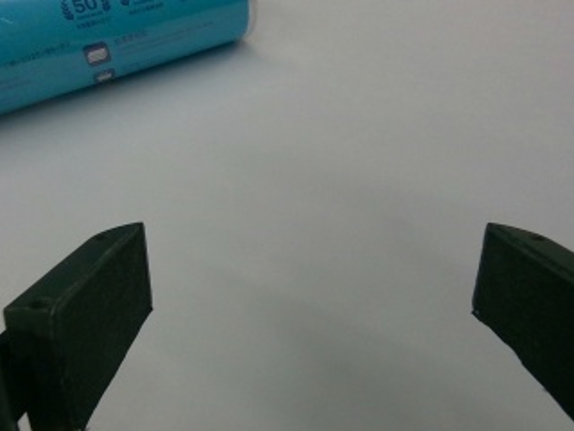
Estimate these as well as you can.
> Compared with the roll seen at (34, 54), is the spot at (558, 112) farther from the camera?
yep
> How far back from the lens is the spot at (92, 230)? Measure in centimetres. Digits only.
16.3
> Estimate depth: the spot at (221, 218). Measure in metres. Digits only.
0.171
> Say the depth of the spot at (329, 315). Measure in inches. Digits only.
5.9
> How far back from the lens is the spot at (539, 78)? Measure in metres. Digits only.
0.250
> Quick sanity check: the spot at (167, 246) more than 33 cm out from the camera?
nope
